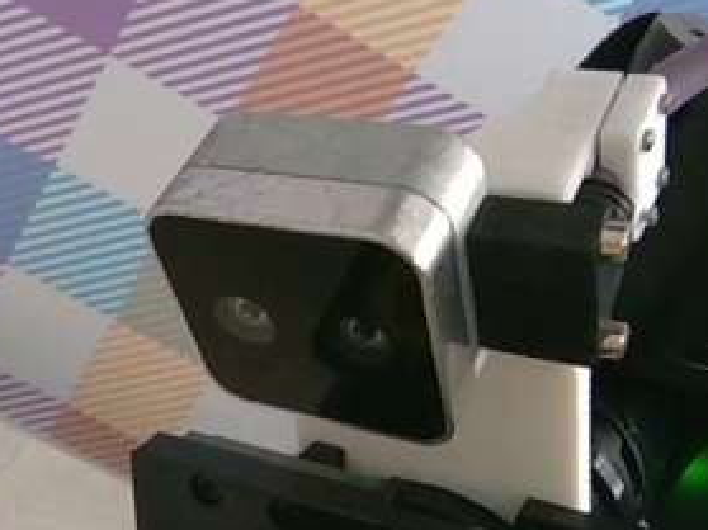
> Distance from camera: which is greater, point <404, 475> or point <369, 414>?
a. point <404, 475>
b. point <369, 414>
a. point <404, 475>
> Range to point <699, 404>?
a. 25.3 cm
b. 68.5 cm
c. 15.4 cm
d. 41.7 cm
a. 25.3 cm
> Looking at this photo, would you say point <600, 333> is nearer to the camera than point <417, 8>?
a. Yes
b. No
a. Yes
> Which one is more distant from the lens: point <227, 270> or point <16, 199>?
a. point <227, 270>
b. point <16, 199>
b. point <16, 199>
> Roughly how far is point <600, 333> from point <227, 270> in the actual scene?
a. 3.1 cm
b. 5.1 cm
b. 5.1 cm
